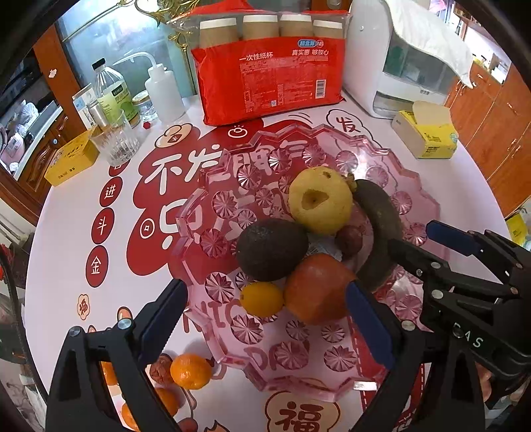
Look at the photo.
**Question:** If a robot used the white appliance located at x=386, y=75's position as its estimate of where the dark avocado located at x=271, y=246 is, which way would that estimate be off in the image, left or right?
a: right b: left
**Answer:** a

**Question:** After rotating this photo by 180 degrees, is the dark avocado located at x=271, y=246 to the left or right of the orange fruit located at x=190, y=371?
a: right b: left
**Answer:** b

**Question:** Suppose wrapping paper unrolled sideways across the frame reached the white appliance located at x=386, y=75 first and the orange fruit located at x=190, y=371 second. Which edge, left or right, did it start at?
a: left b: right
**Answer:** b

**Question:** Is it false that the dark avocado located at x=271, y=246 is closer to the camera than the white appliance located at x=386, y=75?
a: no b: yes
**Answer:** a

